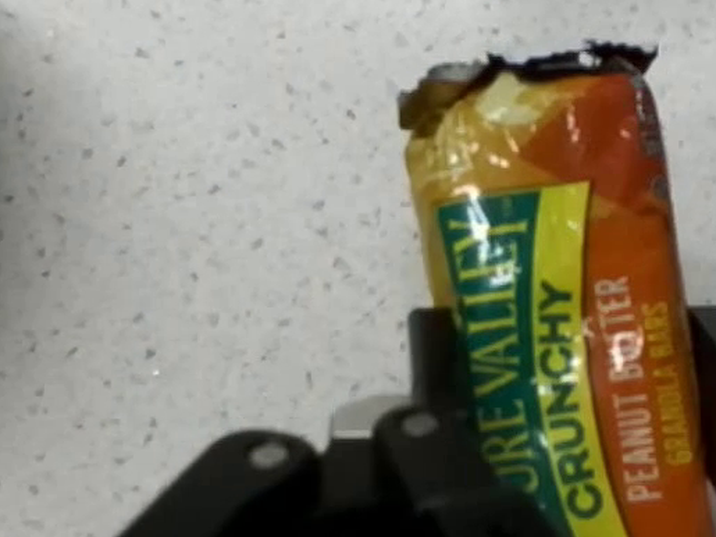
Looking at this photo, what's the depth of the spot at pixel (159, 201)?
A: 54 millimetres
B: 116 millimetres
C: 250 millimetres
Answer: C
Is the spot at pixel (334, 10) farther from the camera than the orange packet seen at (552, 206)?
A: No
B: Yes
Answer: B
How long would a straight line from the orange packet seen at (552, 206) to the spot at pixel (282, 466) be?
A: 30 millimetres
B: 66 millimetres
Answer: B
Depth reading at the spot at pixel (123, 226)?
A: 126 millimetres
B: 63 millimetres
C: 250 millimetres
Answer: C
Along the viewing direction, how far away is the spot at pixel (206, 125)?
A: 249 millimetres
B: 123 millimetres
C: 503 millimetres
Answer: A
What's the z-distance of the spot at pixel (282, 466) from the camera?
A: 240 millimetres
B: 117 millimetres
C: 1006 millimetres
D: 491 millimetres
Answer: B
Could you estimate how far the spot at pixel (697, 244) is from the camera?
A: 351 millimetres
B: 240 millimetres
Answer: B
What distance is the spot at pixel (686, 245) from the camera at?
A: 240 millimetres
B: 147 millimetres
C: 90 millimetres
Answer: A
